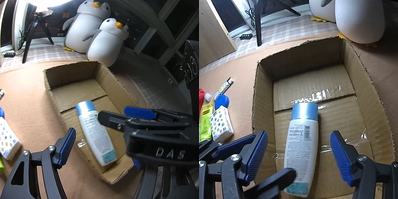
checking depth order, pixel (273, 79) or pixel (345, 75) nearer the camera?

pixel (345, 75)

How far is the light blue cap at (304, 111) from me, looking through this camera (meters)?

about 0.19 m

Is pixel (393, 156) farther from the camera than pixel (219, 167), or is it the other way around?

pixel (393, 156)

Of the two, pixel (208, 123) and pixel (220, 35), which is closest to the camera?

pixel (208, 123)

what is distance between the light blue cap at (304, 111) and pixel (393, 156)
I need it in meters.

about 0.14 m

